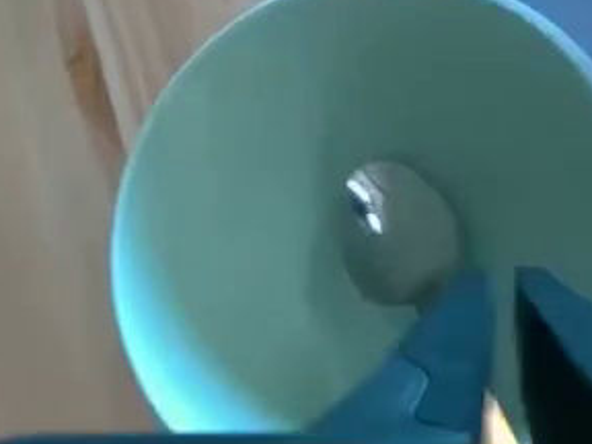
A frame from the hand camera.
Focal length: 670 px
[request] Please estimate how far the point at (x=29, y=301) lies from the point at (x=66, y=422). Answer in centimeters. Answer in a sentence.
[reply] The vector from the point at (x=29, y=301) to the point at (x=66, y=422) has a length of 5.5 cm.
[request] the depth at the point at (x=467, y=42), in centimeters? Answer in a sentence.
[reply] Relative to the camera, the point at (x=467, y=42) sits at a depth of 19.3 cm.
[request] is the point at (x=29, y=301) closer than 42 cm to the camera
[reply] yes
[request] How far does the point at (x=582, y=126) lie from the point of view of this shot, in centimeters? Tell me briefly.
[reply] The point at (x=582, y=126) is at a depth of 17.8 cm.
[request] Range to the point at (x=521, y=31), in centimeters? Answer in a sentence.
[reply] From the lens, the point at (x=521, y=31) is about 18.1 cm away.
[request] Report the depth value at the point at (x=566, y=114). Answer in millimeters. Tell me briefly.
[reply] The point at (x=566, y=114) is at a depth of 181 mm.
